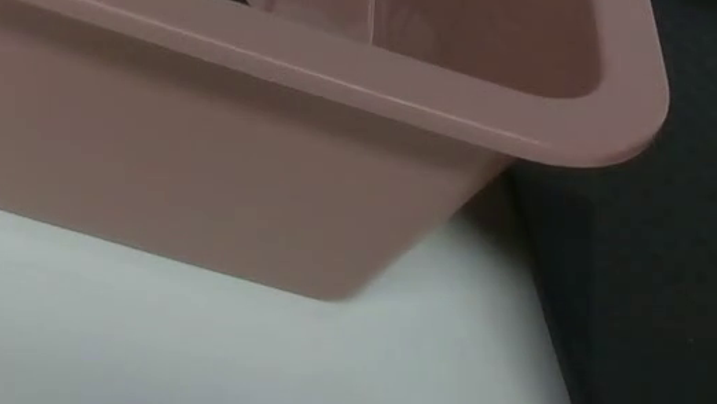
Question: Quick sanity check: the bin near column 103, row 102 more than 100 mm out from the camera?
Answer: Yes.

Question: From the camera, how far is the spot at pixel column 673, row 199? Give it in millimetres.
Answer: 387 mm.

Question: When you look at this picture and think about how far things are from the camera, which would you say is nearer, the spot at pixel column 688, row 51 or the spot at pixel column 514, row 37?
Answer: The spot at pixel column 514, row 37.

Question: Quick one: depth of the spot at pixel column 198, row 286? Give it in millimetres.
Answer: 292 mm.

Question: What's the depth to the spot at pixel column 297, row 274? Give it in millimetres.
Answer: 294 mm.

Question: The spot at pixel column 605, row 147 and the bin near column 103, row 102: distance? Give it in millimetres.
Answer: 96 mm.

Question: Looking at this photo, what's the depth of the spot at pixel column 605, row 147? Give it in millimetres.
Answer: 232 mm.

